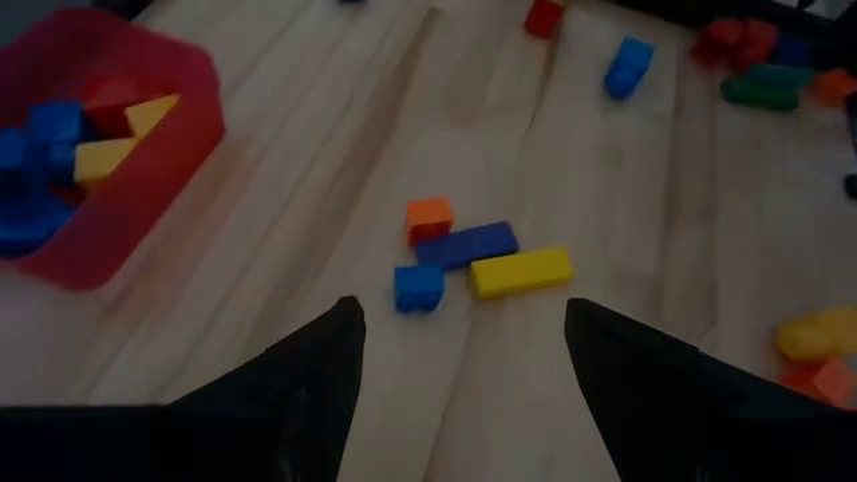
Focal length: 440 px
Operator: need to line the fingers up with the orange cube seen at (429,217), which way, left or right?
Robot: left
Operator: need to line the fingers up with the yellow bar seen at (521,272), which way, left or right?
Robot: right
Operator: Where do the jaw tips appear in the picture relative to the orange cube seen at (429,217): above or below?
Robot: below
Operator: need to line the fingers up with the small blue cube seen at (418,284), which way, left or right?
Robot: left
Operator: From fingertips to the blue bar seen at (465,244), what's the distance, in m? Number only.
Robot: 0.215
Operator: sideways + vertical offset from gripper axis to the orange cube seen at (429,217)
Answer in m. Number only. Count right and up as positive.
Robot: [-0.013, -0.032]
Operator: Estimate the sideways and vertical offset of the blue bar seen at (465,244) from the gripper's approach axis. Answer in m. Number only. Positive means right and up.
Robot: [0.014, -0.055]
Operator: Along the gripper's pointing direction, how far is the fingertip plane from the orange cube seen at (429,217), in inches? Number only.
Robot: 7.9
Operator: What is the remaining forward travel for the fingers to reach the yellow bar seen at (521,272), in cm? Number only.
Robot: 19.5
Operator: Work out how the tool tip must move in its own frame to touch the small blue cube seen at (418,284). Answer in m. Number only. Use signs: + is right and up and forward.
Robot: [-0.019, -0.067, 0.163]
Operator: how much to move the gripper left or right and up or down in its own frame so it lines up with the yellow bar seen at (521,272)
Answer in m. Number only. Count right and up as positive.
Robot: [0.055, -0.072]
